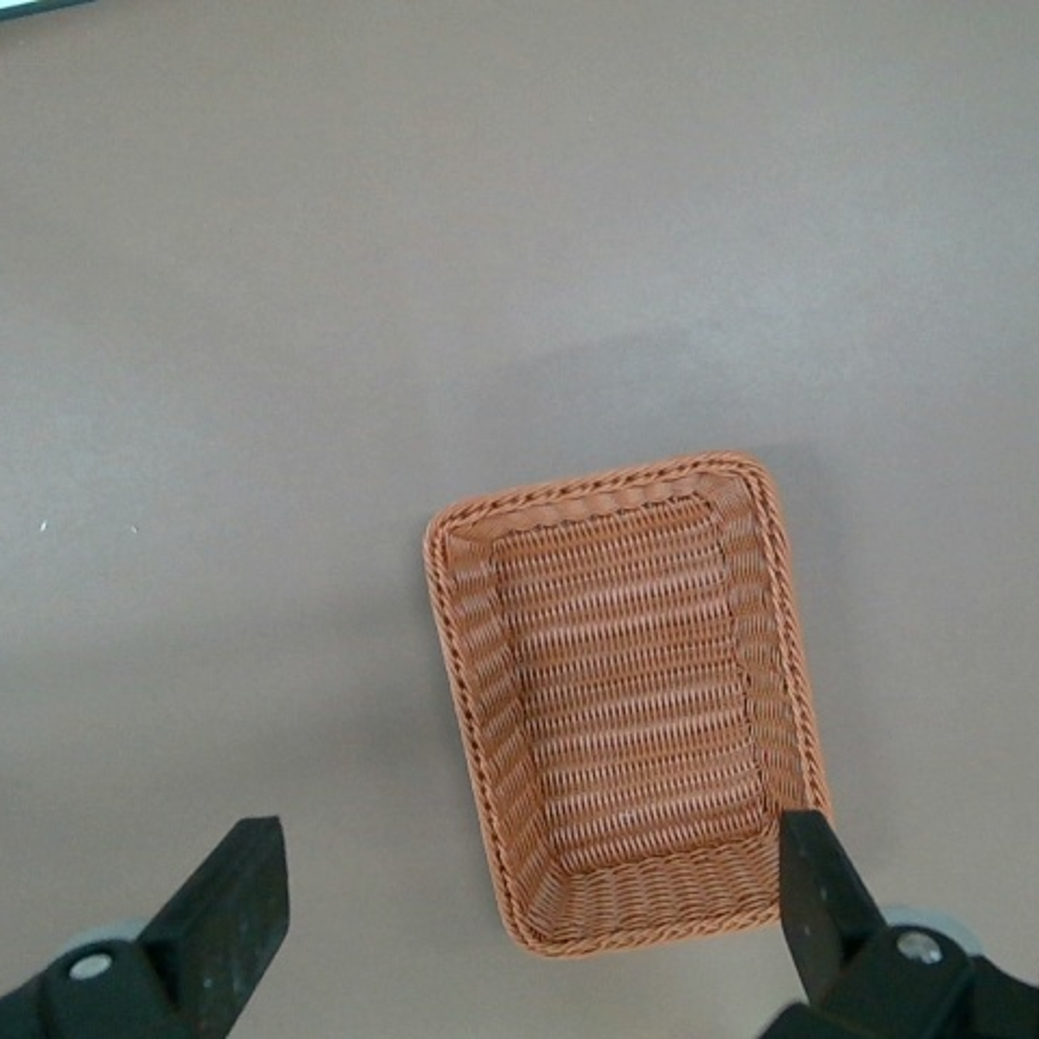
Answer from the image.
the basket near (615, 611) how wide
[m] The estimated width of the basket near (615, 611) is 0.240 m.
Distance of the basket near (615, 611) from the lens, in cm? Seen from the camera, the basket near (615, 611) lies at a depth of 62.8 cm.
